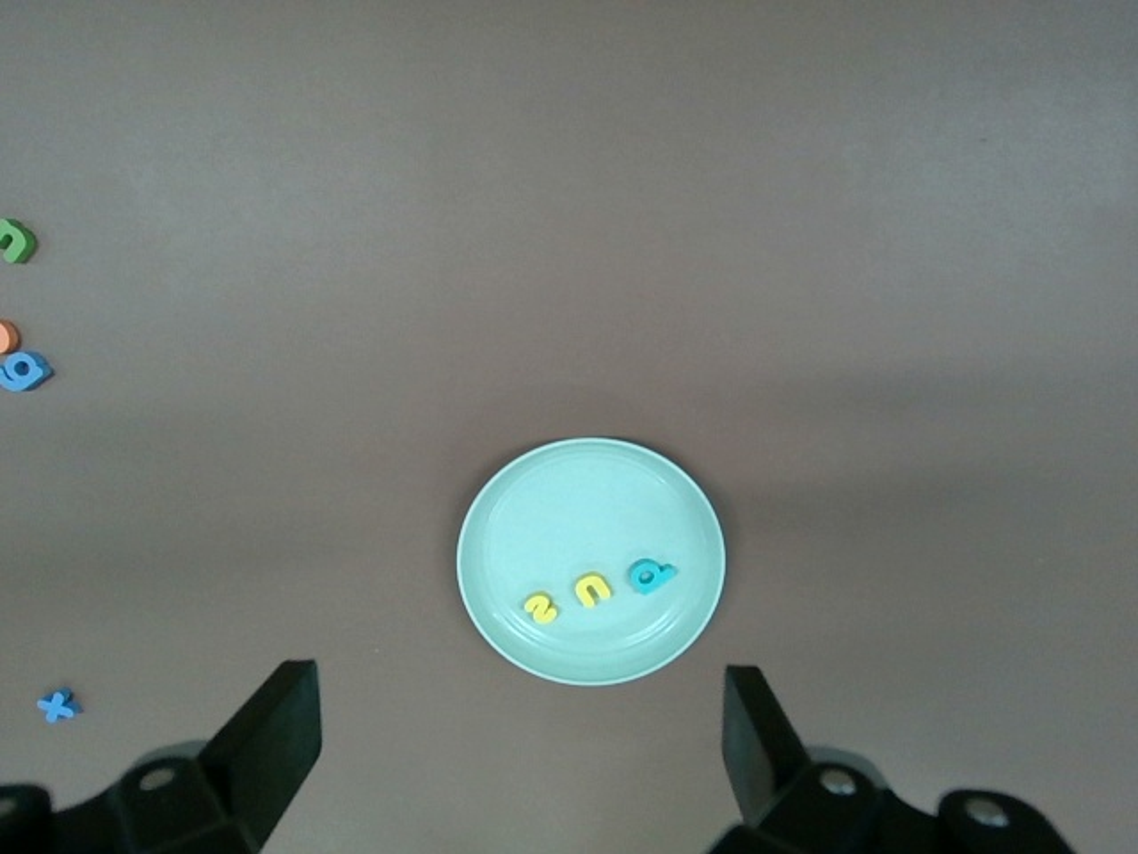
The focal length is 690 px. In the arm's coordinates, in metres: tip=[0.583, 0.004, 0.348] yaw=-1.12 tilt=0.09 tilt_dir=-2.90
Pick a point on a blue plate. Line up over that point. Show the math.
Blue plate: at (578, 507)
Where the gripper would land: (562, 413)
Gap right in the image ~ 0.012 m
Gap up in the image ~ -0.072 m
Image right, in the arm's axes = (cos(yaw), sin(yaw)) = (cos(-1.12), sin(-1.12)) = (0.436, -0.900)
Image up, in the arm's axes = (-sin(yaw), cos(yaw)) = (0.900, 0.436)
Move = gap right * image right + gap up * image up = 0.012 * (0.436, -0.900) + (-0.072) * (0.900, 0.436) = (-0.060, -0.042) m
Goal = tip + move = (0.583, 0.004) + (-0.060, -0.042) = (0.523, -0.038) m
Distance to move = sqrt((-0.060)**2 + (-0.042)**2) = 0.073 m
Already lined up (within 0.02 m)? 0.073 >= 0.02, so no
